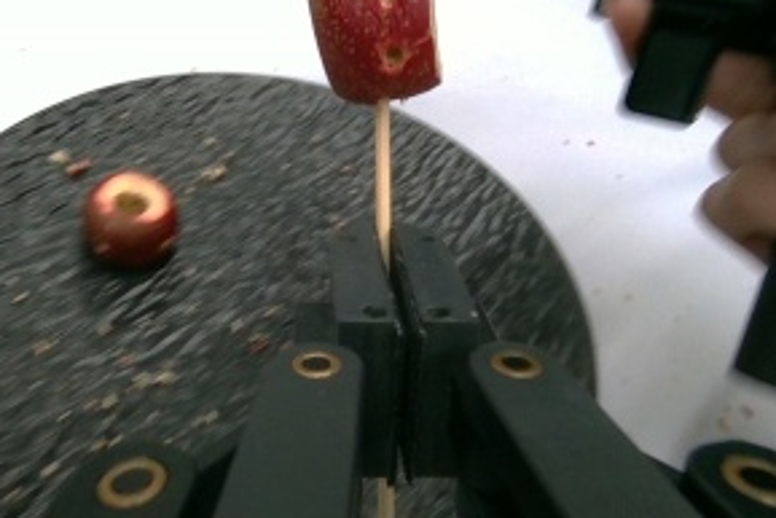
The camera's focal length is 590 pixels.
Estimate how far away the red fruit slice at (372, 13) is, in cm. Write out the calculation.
True size ≈ 1.7 cm
Opposite edges: (313, 19), (430, 8)
Apparent size = √((430 - 313)² + (19 - 8)²) = 118 px
Depth = focal length × true size / apparent size = 590 × 1.7 / 118 = 8.5 cm
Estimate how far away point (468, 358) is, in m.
0.071
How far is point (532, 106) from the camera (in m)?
0.325
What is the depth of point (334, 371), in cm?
7.0
